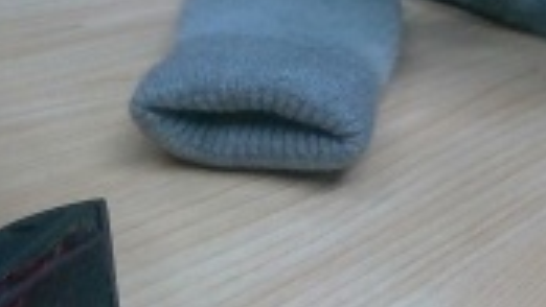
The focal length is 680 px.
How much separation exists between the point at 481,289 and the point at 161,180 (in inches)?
4.54

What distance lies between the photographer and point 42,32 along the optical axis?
347mm

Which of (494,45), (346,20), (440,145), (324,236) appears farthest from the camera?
(494,45)

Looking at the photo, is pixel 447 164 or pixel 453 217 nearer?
pixel 453 217

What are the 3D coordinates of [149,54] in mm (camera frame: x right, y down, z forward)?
(-55, -45, 332)

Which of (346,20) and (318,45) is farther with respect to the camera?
(346,20)

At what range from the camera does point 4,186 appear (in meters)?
0.239

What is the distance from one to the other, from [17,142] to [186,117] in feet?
0.212

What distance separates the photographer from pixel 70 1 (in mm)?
382

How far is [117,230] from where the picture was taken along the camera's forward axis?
22.1 cm

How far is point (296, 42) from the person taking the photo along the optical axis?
265mm

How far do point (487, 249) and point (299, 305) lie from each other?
0.067 meters

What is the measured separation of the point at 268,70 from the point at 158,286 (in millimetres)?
82

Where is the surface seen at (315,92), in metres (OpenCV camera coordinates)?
(0.015, -0.020, 0.231)

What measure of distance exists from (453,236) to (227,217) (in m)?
0.075

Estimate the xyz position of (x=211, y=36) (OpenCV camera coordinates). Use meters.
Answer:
(-0.022, -0.045, 0.272)

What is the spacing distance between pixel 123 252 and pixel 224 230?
0.101ft

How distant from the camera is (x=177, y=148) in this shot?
248 mm

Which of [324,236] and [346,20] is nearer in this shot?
[324,236]

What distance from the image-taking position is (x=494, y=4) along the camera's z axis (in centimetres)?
38.3

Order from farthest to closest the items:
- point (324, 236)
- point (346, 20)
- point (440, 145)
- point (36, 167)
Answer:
point (346, 20) > point (440, 145) > point (36, 167) > point (324, 236)

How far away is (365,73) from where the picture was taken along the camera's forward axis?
26.0 centimetres

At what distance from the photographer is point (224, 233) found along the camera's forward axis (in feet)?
0.724
